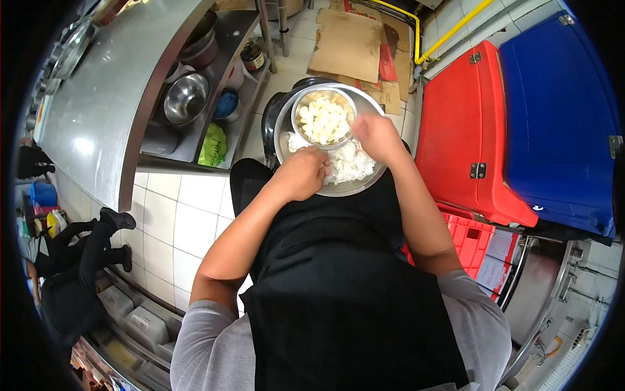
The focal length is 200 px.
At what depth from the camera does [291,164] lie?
1.269 ft

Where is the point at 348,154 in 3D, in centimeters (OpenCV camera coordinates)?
(7.0, -10.2, 52.3)

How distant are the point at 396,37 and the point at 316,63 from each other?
68.0 centimetres

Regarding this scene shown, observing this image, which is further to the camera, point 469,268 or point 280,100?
point 469,268

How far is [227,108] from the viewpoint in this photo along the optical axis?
76.8 centimetres

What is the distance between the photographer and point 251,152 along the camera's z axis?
104.1 centimetres

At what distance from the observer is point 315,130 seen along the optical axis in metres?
0.52

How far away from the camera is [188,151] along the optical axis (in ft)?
1.63

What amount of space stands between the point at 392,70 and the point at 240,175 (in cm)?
113.8

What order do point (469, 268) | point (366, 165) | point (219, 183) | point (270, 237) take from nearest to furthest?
point (270, 237)
point (366, 165)
point (469, 268)
point (219, 183)

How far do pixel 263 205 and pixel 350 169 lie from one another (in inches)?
10.65

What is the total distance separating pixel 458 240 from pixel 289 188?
669mm

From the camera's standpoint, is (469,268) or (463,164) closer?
(463,164)

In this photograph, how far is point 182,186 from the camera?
0.98 metres

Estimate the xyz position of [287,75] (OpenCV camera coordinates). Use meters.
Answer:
(-0.211, -0.708, 1.051)

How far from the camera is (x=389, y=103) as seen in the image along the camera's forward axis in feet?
3.57

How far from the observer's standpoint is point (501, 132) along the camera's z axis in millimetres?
403

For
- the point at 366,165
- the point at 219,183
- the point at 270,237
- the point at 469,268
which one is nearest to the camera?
the point at 270,237

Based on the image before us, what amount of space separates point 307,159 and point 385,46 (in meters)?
1.26

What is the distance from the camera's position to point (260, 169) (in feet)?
2.37

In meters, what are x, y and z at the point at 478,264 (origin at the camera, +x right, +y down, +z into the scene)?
(0.702, 0.320, 0.656)

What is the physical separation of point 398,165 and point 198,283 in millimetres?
454

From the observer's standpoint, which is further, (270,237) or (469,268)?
(469,268)
